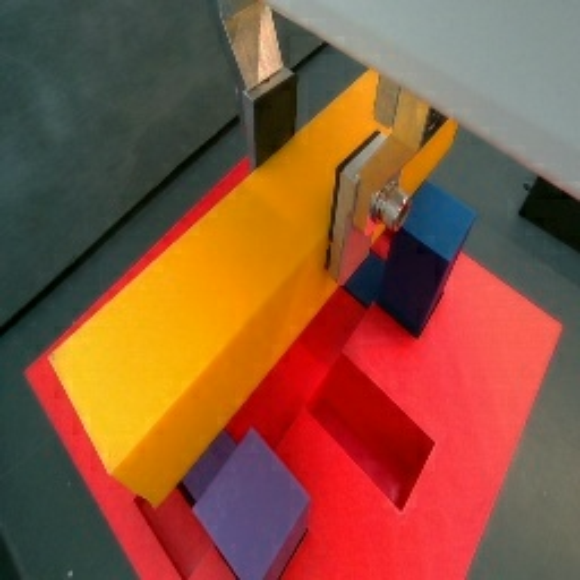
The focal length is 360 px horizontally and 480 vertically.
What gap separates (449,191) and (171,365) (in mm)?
314

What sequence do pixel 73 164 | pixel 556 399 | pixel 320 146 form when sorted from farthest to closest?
1. pixel 73 164
2. pixel 556 399
3. pixel 320 146

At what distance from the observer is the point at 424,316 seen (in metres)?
0.195

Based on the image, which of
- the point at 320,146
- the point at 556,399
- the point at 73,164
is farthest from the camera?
the point at 73,164

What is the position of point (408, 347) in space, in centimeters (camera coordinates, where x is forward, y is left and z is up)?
(20.8, -7.4, -2.4)

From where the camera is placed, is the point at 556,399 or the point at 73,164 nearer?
the point at 556,399

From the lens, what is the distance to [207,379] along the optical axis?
104 millimetres

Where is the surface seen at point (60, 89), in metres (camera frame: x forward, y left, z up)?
(0.295, 0.188, 0.128)

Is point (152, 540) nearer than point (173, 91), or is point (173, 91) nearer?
point (152, 540)

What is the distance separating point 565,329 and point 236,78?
0.284m

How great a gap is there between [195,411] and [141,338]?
2.3 centimetres

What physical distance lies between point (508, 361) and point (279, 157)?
0.161m

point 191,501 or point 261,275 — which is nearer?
point 261,275

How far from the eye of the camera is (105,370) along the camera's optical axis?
0.328 ft

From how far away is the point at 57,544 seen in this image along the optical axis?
217 millimetres

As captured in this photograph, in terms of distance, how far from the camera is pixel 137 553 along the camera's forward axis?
0.166 m

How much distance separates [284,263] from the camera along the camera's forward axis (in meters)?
0.118

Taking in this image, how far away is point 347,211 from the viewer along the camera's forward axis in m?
0.111

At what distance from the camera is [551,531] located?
0.695 ft

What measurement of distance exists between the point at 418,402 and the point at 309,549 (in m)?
0.082

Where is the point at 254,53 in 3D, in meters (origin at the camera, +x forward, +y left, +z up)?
(0.123, 0.010, 0.063)

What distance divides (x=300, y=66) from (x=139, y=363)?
1.331 ft

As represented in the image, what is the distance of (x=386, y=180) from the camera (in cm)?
10.8
